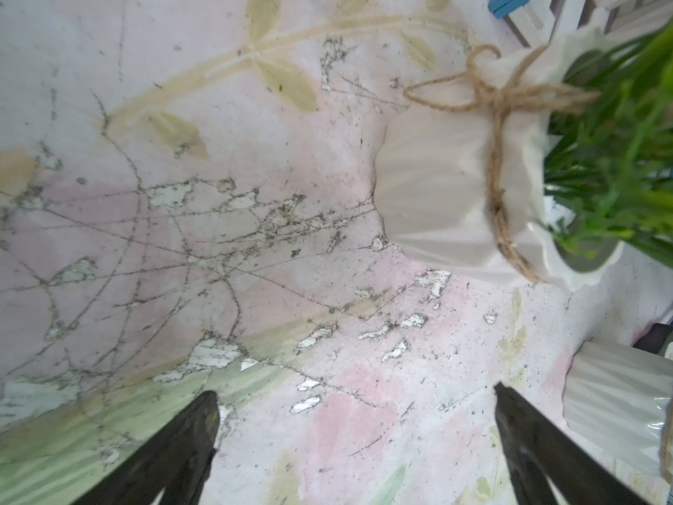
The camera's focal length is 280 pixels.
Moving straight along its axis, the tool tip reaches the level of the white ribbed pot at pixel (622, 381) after 99 mm.
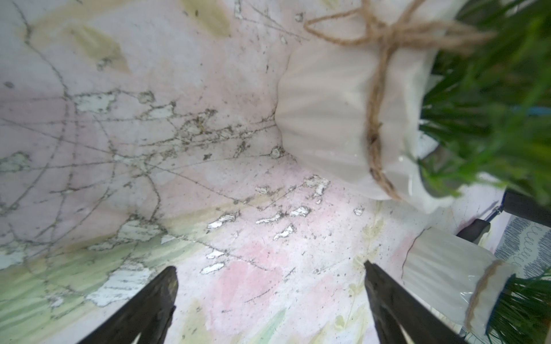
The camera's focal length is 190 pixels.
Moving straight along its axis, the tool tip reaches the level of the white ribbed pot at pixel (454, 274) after 80 mm.
